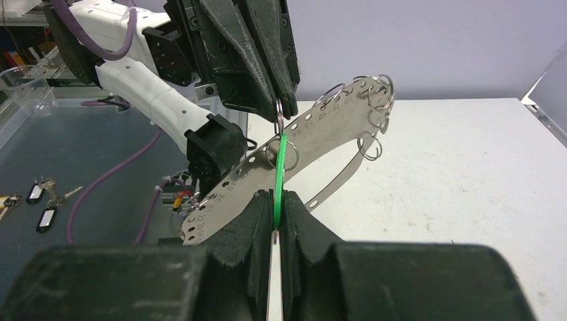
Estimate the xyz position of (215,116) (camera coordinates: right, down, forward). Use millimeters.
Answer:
(-101, -67, 447)

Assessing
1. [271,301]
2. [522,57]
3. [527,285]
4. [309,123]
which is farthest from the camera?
[522,57]

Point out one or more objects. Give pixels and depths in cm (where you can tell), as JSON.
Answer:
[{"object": "green key", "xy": [278, 174], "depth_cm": 13.4}, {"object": "clear bin", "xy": [24, 83]}]

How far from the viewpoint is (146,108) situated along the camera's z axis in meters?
0.447

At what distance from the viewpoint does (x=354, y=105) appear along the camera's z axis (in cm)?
16.5

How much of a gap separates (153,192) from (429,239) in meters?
0.487

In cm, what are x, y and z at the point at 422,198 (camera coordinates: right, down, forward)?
(26.1, 7.1, 53.3)

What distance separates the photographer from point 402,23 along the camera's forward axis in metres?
0.615

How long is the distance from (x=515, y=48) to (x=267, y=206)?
0.830 meters

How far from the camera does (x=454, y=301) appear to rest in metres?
0.030

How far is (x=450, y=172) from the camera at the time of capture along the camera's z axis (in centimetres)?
57.7

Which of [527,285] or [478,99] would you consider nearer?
[527,285]

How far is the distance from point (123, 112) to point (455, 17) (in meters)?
0.771

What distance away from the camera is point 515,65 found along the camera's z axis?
70.4 centimetres

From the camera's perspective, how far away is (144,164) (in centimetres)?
57.3

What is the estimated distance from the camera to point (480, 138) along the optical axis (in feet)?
2.120

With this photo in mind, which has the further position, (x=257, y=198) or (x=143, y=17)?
(x=143, y=17)

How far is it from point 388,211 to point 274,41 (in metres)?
0.436
